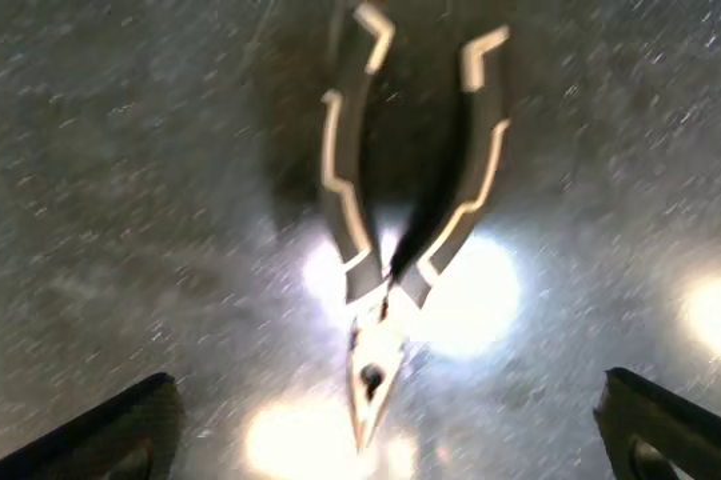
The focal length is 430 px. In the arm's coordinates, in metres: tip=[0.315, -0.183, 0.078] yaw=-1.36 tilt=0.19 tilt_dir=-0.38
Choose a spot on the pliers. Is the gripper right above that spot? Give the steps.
Pliers: at (386, 294)
Where the gripper would land: (373, 297)
Offset right in the image ~ 0.004 m
Offset up in the image ~ -0.001 m
Image right, in the arm's axes = (cos(yaw), sin(yaw)) = (cos(-1.36), sin(-1.36)) = (0.209, -0.978)
Image up, in the arm's axes = (-sin(yaw), cos(yaw)) = (0.978, 0.209)
Move = offset right * image right + offset up * image up = 0.004 * (0.209, -0.978) + (-0.001) * (0.978, 0.209) = (0.000, -0.004) m
Goal = tip + move = (0.315, -0.183) + (0.000, -0.004) = (0.315, -0.187) m
Distance to move = sqrt(0.000**2 + (-0.004)**2) = 0.004 m
Lined up (within 0.02 m)? 0.004 < 0.02, so yes
